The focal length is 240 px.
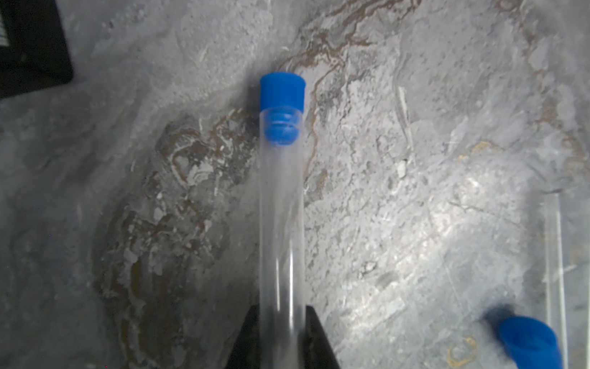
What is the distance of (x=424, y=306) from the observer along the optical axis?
4.11 inches

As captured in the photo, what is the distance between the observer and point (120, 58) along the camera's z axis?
0.302 feet

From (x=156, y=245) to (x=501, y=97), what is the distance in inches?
5.94

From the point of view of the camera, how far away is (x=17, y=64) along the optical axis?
0.075 meters

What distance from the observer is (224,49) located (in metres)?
0.094

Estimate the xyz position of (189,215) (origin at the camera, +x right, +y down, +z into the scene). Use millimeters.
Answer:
(-43, 12, 97)

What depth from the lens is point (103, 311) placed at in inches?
3.85

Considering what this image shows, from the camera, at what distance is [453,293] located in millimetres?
105

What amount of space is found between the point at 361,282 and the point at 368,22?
98mm

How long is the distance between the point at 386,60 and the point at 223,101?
0.067 metres

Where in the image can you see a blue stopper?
(281, 92)

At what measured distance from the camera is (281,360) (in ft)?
0.239

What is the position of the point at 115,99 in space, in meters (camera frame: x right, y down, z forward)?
(-0.071, -0.031, 0.093)

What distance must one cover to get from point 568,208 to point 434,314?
0.069 metres

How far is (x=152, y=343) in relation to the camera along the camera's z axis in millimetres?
100
